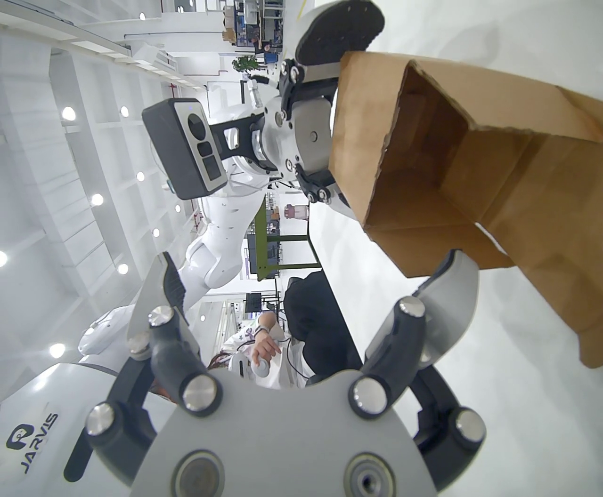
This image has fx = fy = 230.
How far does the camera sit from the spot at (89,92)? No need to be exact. Roughly 3.7 m from the viewpoint.
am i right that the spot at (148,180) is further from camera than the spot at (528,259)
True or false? true
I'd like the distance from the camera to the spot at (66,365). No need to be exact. Close to 0.3 m.
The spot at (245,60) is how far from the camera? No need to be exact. It's about 4.3 m away.
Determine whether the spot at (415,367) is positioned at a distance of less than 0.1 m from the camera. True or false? true
